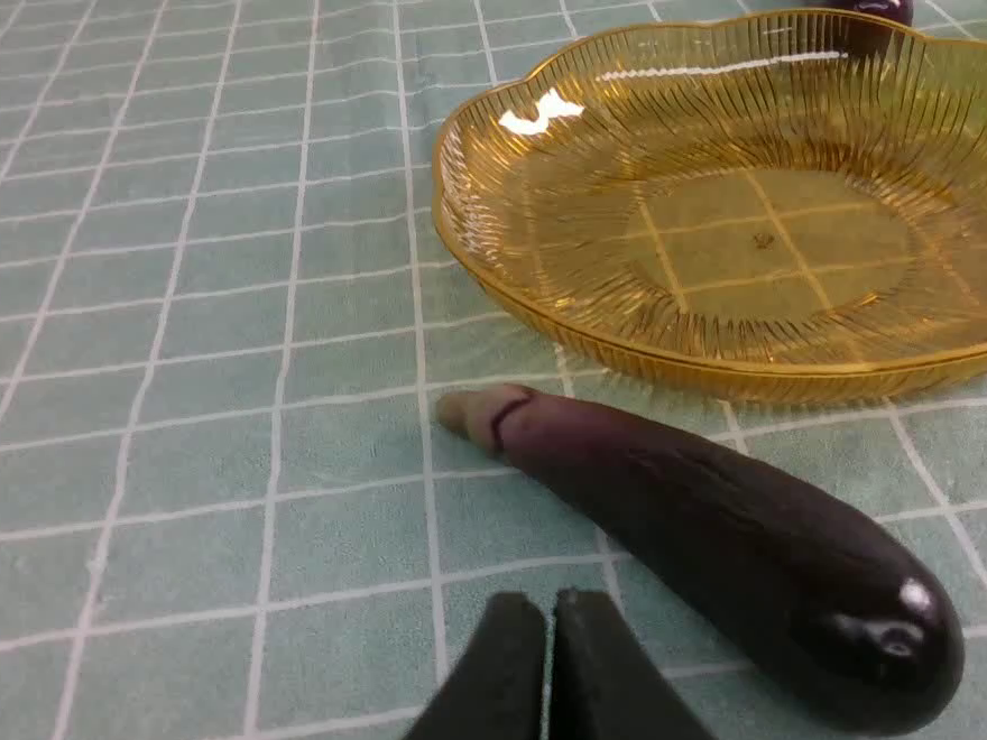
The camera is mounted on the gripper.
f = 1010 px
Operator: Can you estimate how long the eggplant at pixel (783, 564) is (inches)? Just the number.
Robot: 4.9
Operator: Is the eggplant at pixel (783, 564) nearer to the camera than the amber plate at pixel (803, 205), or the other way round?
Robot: eggplant
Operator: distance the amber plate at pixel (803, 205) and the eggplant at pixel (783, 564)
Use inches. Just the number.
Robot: 8.5
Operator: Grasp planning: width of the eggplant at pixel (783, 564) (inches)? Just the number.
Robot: 1.5
